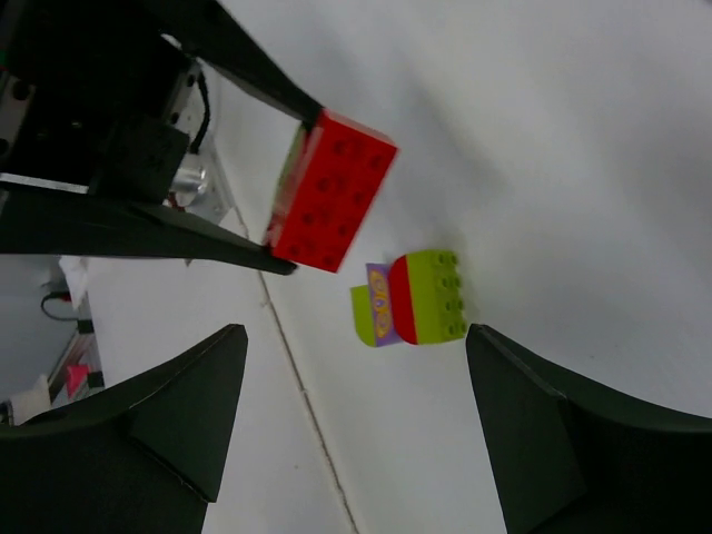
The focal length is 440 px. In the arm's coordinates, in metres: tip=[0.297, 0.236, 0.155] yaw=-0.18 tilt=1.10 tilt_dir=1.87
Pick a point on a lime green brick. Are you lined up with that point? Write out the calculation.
Lime green brick: at (434, 277)
Spot straight below the gripper: (538, 316)
Offset right in the image ~ -0.059 m
Offset up in the image ~ 0.025 m
Image right, in the arm's axes = (cos(yaw), sin(yaw)) = (cos(-0.18), sin(-0.18)) = (0.984, -0.179)
Image up, in the arm's axes = (-sin(yaw), cos(yaw)) = (0.179, 0.984)
Move = offset right * image right + offset up * image up = -0.059 * (0.984, -0.179) + 0.025 * (0.179, 0.984) = (-0.054, 0.035) m
Goal = tip + move = (0.297, 0.236) + (-0.054, 0.035) = (0.243, 0.271) m
Length of the move = sqrt((-0.054)**2 + 0.035**2) = 0.064 m
Lined up (within 0.02 m)? 0.064 >= 0.02, so no
